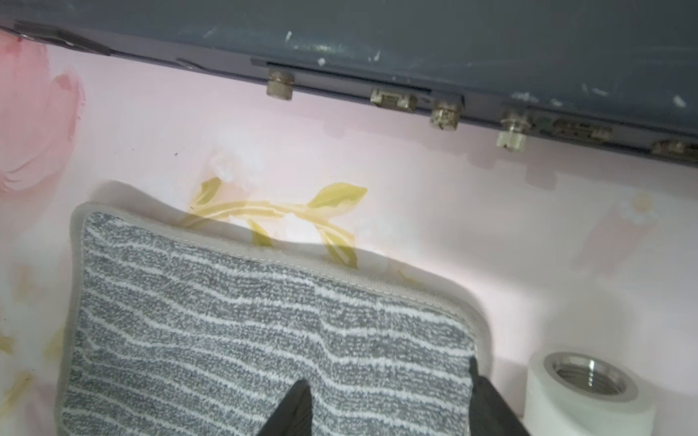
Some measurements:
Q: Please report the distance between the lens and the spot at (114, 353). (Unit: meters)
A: 0.227 m
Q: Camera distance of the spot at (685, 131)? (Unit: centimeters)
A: 7.8 cm
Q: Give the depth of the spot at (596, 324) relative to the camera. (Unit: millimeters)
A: 124 mm
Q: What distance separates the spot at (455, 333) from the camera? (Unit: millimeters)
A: 145 mm
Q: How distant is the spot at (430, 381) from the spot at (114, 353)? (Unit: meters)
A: 0.196 m
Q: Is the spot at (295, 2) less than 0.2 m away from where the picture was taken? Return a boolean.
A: true
